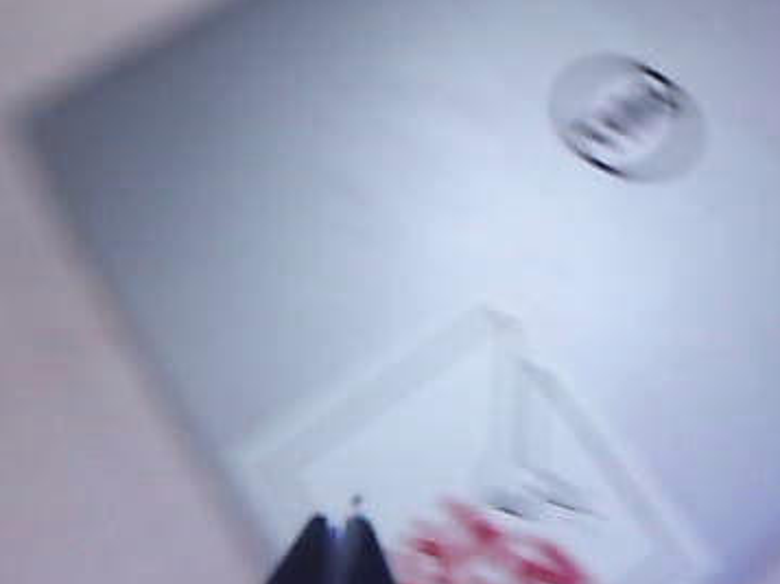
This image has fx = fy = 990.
From the wrist camera view, how far is the round logo @ column 619, row 110 from the fingertips, in cm?
Answer: ~22.8 cm
